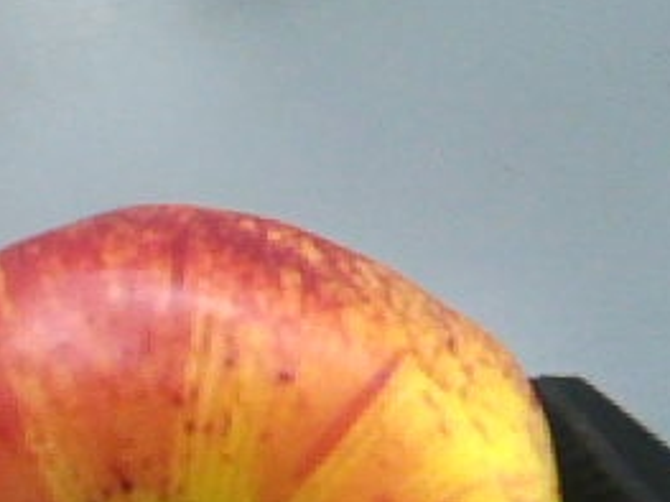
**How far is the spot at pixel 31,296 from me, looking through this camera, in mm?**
Roughly 104 mm from the viewpoint.

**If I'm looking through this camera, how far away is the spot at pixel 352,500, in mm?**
It's roughly 103 mm from the lens.

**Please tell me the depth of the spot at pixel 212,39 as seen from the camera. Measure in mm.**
1313 mm.

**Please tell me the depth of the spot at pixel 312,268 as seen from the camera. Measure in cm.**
It's roughly 11.2 cm from the lens.

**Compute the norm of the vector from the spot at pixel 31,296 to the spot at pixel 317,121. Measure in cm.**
They're about 117.7 cm apart.

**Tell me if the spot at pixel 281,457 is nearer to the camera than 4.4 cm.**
no

